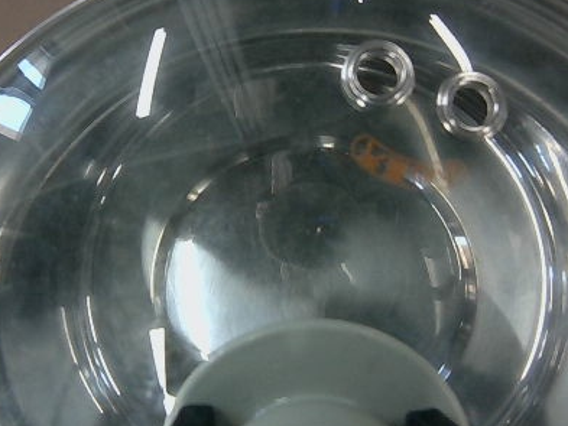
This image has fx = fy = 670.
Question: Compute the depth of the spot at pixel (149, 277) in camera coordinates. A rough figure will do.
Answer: 262 millimetres, roughly.

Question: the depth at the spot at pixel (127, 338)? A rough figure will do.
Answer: 259 millimetres from the camera.

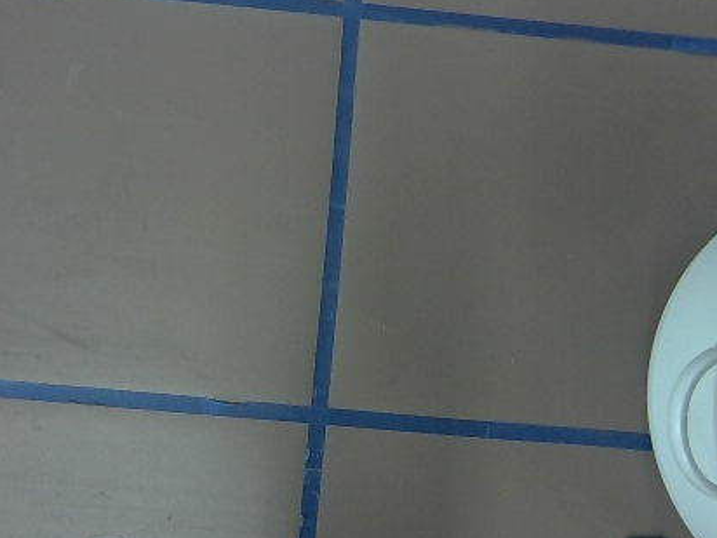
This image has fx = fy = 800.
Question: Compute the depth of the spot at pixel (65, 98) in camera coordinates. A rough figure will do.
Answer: 459 millimetres, roughly.

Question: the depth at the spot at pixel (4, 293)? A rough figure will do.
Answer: 449 millimetres from the camera.

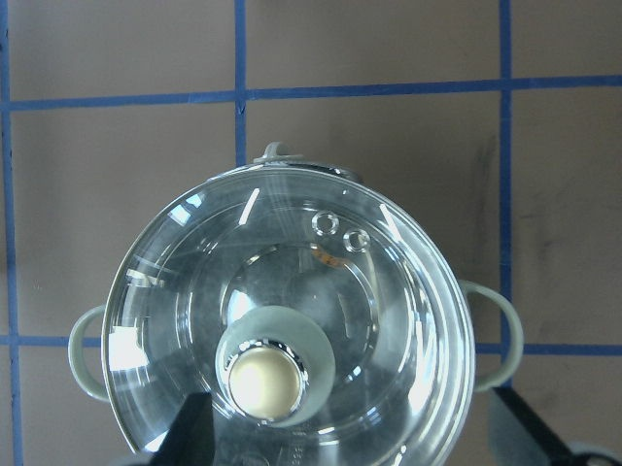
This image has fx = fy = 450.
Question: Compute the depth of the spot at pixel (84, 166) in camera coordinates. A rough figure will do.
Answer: 444 millimetres, roughly.

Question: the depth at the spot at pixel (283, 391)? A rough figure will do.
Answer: 228 millimetres from the camera.

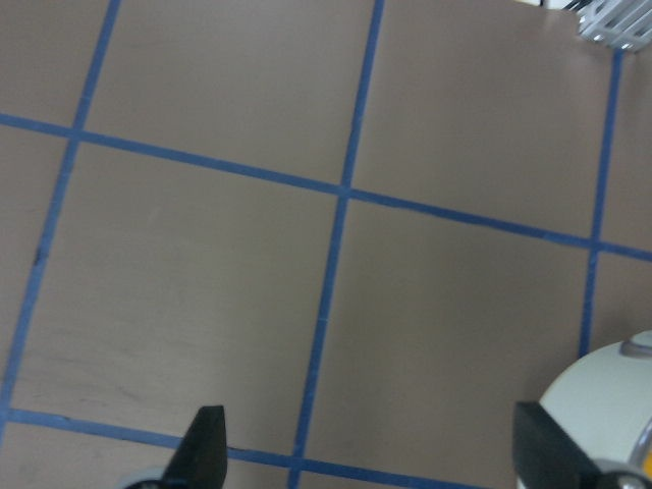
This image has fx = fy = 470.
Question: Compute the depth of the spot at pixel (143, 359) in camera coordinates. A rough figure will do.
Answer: 383 millimetres, roughly.

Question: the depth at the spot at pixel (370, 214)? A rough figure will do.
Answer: 435 millimetres from the camera.

